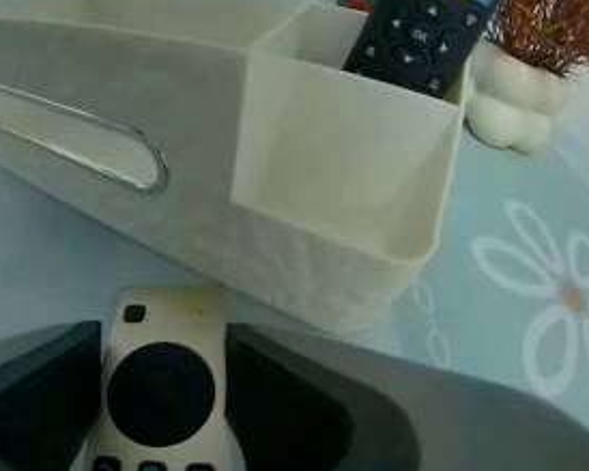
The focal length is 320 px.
Q1. So which is further, the point at [312, 207] or the point at [134, 183]?
A1. the point at [312, 207]

Q2. Is the point at [241, 194] or the point at [422, 274] the nearer one?
A2. the point at [241, 194]

Q3. How much distance separates the camera from the point at [308, 52]? No need to be exact.
A3. 6 inches

Q4. depth from camera for the point at [72, 457]
No need to be exact.
A4. 3 inches

